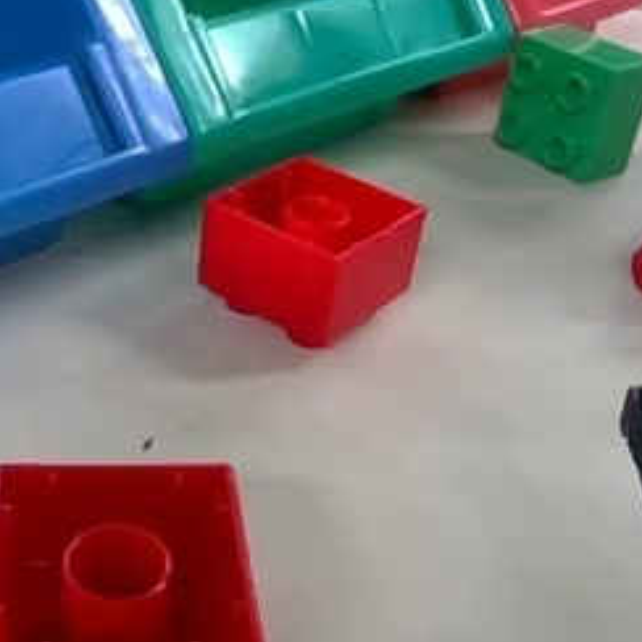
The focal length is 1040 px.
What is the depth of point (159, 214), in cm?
24.9
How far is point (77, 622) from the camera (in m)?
0.123
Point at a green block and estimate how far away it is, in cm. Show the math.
Location: (580, 90)
Edge pixels: (550, 169), (594, 37)
Size in pixels = √((594 − 550)² + (169 − 37)²) = 139 px
True size ≈ 3.7 cm
Distance = focal length × true size / size in pixels = 1040 × 3.7 / 139 = 27.7 cm
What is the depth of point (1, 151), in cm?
18.6
